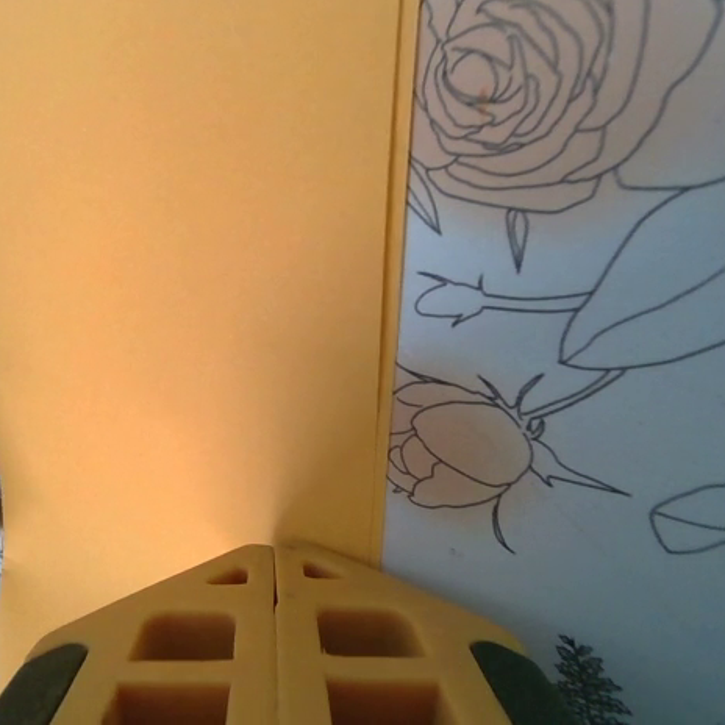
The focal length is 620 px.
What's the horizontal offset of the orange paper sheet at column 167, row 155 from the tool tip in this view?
Left 0.6 in
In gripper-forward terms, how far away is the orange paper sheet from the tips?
0.7 in
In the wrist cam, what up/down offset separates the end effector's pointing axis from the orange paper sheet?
Up 2.3 in
